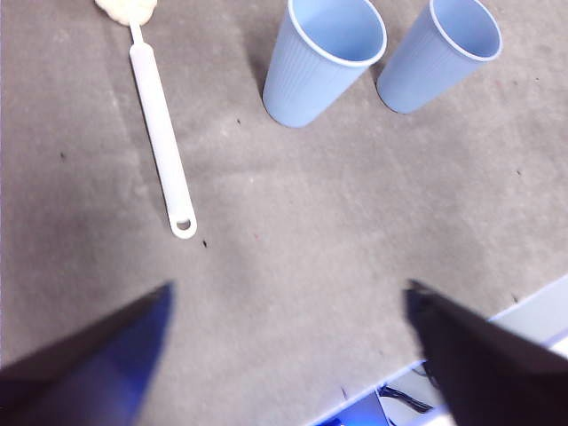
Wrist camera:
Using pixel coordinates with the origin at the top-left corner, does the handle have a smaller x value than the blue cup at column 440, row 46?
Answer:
Yes.
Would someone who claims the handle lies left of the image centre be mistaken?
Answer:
No.
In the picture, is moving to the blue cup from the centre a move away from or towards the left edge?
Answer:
Away from.
